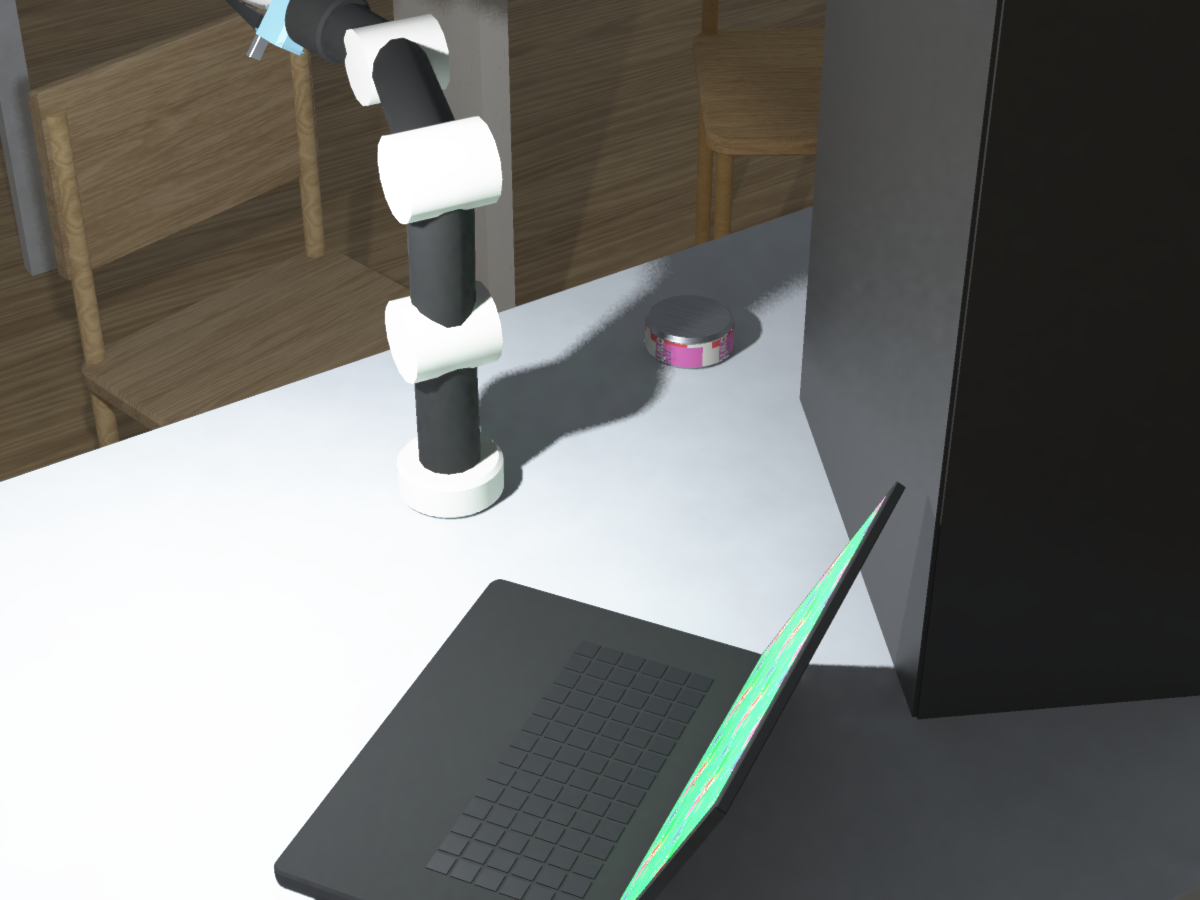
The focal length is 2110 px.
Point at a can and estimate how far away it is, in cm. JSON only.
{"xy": [689, 332], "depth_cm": 198.5}
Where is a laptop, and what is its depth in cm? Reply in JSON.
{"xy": [559, 752], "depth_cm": 156.0}
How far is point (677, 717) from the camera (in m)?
1.590
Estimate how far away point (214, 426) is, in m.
1.920
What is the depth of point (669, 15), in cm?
478.0
